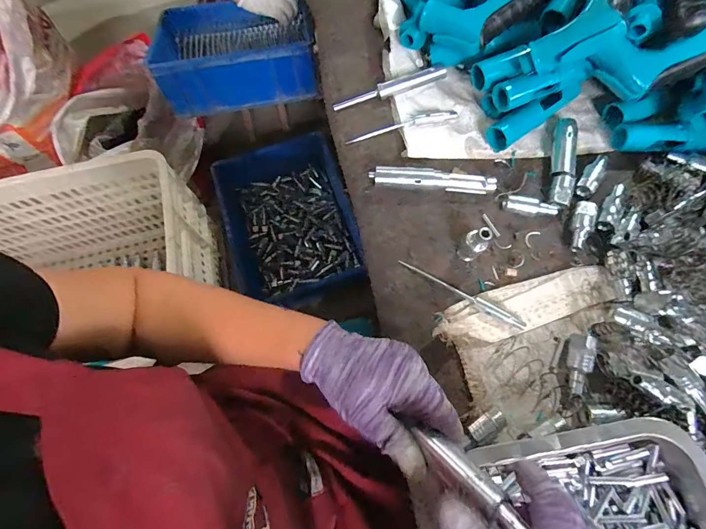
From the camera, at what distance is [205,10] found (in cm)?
81.9

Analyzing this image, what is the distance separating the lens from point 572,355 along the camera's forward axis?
328 mm

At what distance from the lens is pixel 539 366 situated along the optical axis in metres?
0.337

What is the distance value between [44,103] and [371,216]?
91.3cm

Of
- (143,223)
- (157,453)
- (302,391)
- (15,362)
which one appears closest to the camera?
(15,362)

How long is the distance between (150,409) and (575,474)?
0.309 m

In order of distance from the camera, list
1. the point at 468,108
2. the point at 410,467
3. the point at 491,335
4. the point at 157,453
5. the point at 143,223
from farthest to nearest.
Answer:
1. the point at 143,223
2. the point at 468,108
3. the point at 491,335
4. the point at 410,467
5. the point at 157,453

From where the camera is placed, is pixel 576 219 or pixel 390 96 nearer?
pixel 576 219

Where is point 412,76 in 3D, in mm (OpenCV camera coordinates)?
(70, -222, 425)

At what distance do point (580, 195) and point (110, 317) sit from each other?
0.451m

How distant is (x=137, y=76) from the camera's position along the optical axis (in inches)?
37.60

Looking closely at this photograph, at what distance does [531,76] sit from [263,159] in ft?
2.412

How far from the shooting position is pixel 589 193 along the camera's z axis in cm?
38.2

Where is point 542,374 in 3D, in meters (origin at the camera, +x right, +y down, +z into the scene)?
(0.168, 0.097, 0.337)

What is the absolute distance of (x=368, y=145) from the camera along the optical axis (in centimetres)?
42.4

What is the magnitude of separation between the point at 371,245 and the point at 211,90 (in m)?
0.611

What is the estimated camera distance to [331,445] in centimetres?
48.2

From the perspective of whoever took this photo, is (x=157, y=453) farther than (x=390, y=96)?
No

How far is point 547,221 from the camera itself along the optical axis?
385mm

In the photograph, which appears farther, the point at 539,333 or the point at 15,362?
the point at 539,333

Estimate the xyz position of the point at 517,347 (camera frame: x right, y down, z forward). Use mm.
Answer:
(149, 74, 343)

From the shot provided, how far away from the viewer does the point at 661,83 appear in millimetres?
356

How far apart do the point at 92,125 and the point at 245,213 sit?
1.331ft
